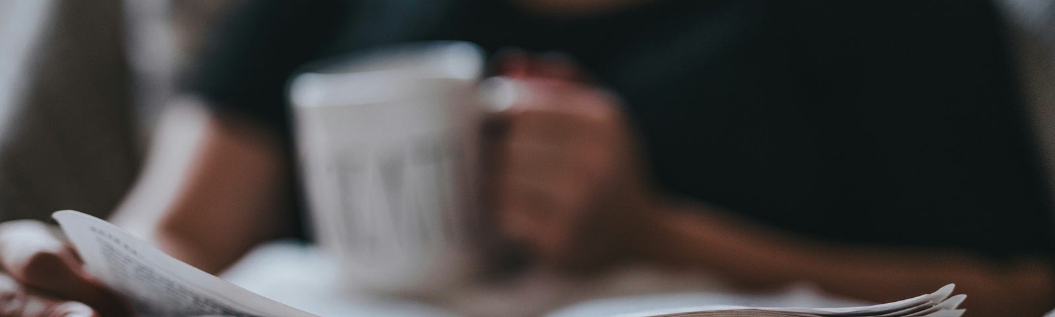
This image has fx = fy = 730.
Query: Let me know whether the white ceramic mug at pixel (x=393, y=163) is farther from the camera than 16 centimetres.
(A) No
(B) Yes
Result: (B)
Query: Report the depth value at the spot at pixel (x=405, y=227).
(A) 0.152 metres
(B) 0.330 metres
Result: (B)
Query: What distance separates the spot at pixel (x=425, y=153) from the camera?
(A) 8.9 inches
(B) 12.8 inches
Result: (B)
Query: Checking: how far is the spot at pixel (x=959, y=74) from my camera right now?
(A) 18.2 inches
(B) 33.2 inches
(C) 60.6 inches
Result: (A)
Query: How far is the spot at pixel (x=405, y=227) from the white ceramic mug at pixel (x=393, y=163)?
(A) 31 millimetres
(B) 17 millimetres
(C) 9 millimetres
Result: (A)
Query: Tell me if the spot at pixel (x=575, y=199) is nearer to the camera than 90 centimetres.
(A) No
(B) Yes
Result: (B)
